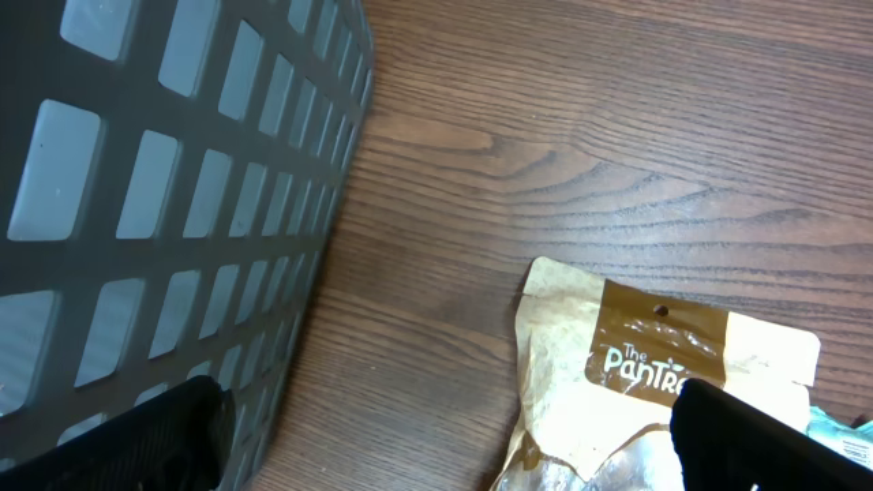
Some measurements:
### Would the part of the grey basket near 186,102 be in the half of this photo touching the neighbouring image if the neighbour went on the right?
no

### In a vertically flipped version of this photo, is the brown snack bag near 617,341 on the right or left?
right

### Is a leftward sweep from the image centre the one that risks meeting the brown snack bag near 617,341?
no

